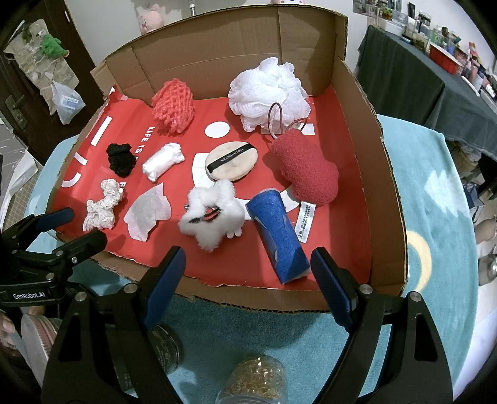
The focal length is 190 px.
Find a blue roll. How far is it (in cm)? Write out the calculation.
Position in the image: (266, 208)
Opposite edges: (263, 242), (293, 229)
Size in pixels = √((293 − 263)² + (242 − 229)²) = 33 px
Real size ≈ 2.6 cm
Distance from the camera = focal length × real size / size in pixels = 190 × 2.6 / 33 = 15.0 cm
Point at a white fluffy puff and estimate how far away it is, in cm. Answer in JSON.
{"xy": [228, 223], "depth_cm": 15.0}
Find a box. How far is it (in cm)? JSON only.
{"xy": [204, 49], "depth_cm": 19.4}
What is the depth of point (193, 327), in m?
0.132
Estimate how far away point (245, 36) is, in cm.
17.4
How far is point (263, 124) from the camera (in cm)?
19.8
